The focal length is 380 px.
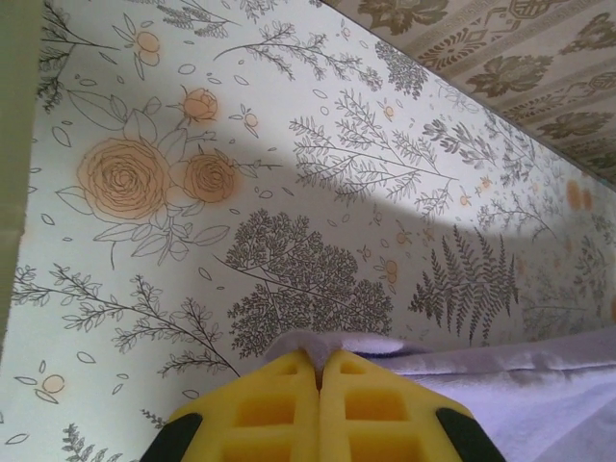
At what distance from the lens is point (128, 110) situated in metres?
0.180

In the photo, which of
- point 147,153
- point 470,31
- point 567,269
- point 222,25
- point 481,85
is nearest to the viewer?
point 147,153

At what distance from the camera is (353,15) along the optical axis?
28.4 cm

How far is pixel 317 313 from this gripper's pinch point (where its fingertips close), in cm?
13.8

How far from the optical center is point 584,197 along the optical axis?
47.8 cm

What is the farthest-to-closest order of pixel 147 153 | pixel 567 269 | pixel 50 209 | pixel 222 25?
pixel 567 269 → pixel 222 25 → pixel 147 153 → pixel 50 209

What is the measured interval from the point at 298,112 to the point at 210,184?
0.077m

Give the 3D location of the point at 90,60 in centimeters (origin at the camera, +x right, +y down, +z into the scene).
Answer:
(-10.3, -8.0, 17.3)

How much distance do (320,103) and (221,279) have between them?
5.16 inches

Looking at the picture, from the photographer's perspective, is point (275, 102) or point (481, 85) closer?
point (275, 102)

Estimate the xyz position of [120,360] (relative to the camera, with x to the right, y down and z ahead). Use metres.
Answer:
(-0.086, 0.058, 0.168)

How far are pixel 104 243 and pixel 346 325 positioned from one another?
14.8 cm

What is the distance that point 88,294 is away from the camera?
0.164 m

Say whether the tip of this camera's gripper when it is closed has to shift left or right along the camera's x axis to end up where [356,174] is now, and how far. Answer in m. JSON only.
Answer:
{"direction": "right", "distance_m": 0.029}

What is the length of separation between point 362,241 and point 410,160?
0.274 feet

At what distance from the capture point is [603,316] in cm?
47.6

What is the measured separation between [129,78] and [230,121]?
2.11 inches

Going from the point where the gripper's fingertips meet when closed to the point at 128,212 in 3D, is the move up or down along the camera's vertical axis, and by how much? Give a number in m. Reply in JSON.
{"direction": "up", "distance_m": 0.043}

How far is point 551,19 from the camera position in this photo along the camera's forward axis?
11.07 inches

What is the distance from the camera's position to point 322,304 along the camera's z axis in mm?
234

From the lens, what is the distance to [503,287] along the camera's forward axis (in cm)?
35.1

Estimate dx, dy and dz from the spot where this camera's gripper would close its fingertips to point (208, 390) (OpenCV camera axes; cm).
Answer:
(-5.4, 4.6, 9.5)

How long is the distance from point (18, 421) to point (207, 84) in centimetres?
17.5

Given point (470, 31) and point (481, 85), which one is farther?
point (481, 85)

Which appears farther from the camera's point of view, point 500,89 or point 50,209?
point 500,89

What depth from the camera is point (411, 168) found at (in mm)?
292

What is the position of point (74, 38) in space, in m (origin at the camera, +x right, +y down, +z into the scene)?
(-0.108, -0.088, 0.169)
